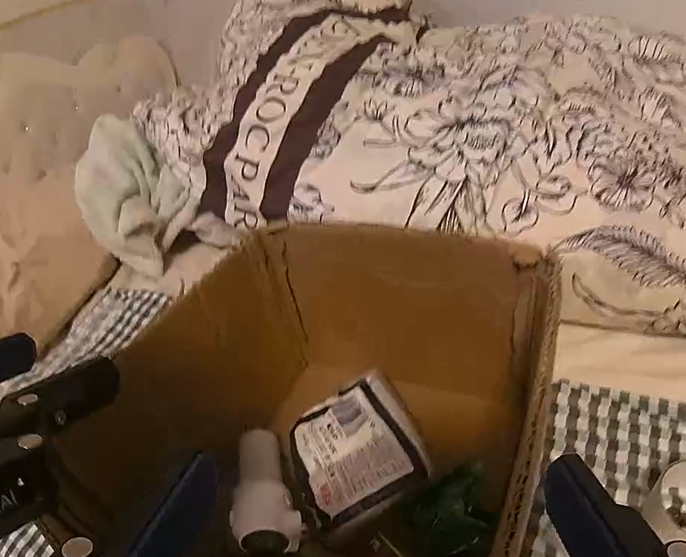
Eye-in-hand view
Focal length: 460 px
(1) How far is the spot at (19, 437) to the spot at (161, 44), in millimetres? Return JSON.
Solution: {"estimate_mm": 1768}
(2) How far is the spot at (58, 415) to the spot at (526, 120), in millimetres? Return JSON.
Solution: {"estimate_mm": 444}
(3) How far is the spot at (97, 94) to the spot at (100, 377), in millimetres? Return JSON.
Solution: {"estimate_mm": 1452}
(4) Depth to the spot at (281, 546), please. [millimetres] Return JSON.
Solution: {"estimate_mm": 255}
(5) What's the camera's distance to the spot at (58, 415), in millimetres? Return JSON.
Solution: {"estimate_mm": 122}
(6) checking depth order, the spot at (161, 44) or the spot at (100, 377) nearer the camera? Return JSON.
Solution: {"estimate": "spot at (100, 377)"}
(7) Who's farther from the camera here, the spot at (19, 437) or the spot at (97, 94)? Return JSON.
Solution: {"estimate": "spot at (97, 94)"}
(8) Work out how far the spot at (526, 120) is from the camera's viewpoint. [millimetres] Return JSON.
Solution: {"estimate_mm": 412}
